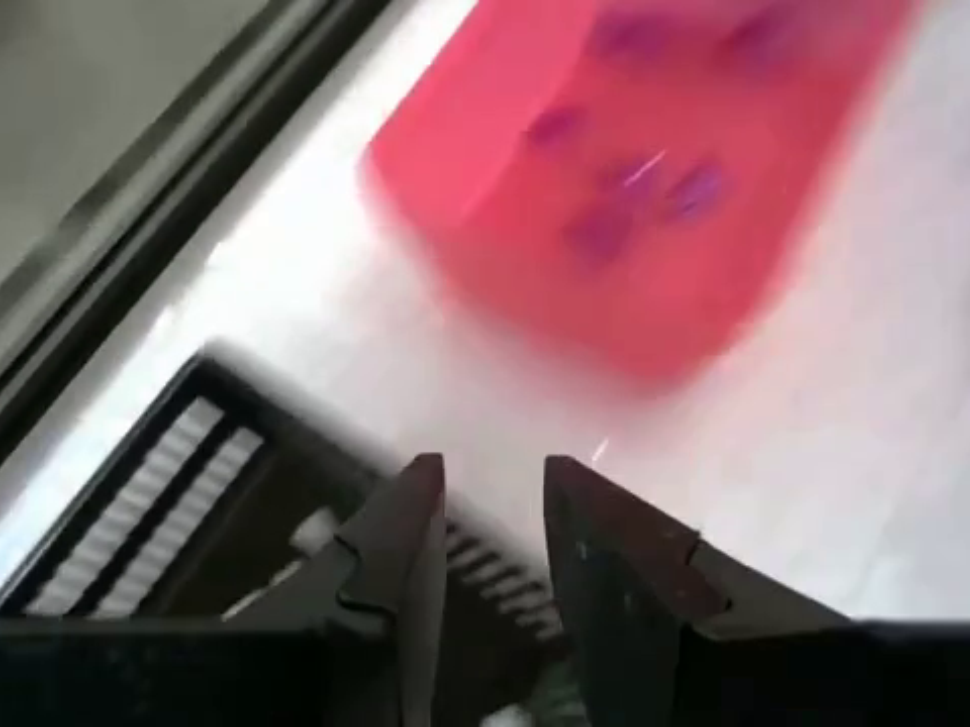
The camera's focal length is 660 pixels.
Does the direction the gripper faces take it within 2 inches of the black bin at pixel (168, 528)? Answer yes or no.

no

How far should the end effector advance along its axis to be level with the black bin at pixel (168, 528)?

I'd say 3.6 inches.

